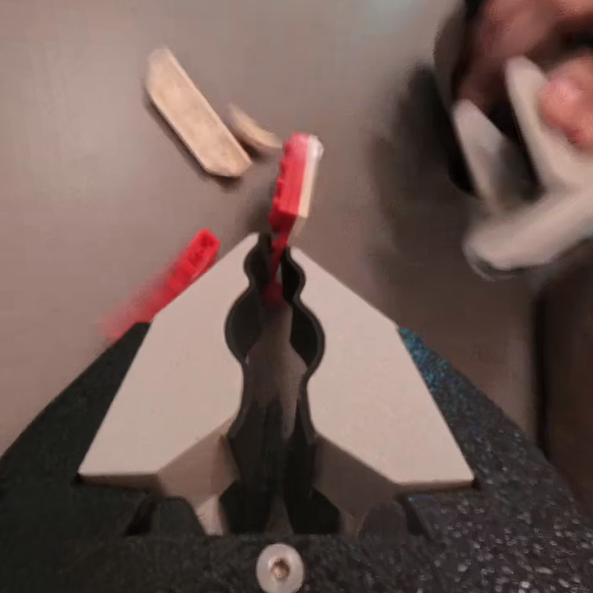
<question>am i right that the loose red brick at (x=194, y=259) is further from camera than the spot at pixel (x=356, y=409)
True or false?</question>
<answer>True</answer>
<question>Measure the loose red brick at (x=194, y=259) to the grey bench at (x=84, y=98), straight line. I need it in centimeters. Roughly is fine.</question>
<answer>The loose red brick at (x=194, y=259) and the grey bench at (x=84, y=98) are 7 centimeters apart.</answer>
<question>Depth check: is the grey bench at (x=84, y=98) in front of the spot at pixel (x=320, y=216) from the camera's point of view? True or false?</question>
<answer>True</answer>
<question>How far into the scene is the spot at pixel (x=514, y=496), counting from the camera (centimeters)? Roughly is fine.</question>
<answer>In this image, the depth of the spot at pixel (x=514, y=496) is roughly 6 centimeters.</answer>
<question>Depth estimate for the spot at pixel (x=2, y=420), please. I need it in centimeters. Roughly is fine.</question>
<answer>The spot at pixel (x=2, y=420) is at a depth of 10 centimeters.</answer>
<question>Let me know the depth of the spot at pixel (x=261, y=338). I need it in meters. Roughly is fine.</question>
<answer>Measured from the camera, the spot at pixel (x=261, y=338) is 0.15 meters away.</answer>
